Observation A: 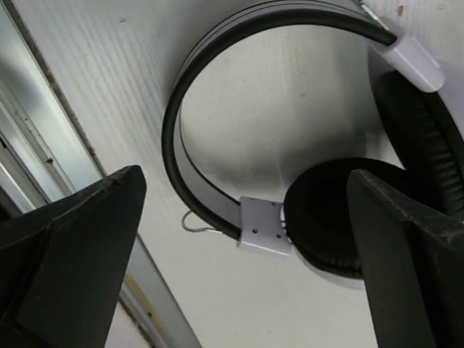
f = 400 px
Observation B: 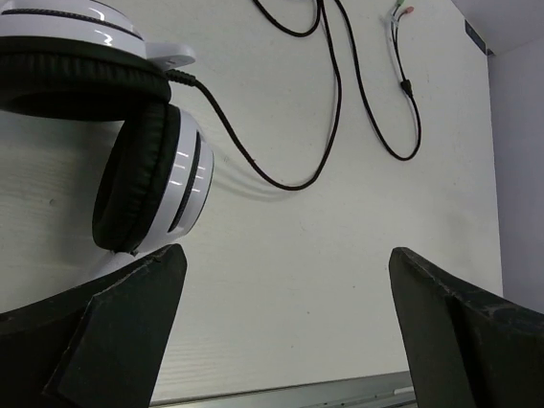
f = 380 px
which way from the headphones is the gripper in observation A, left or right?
left

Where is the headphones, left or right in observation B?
left

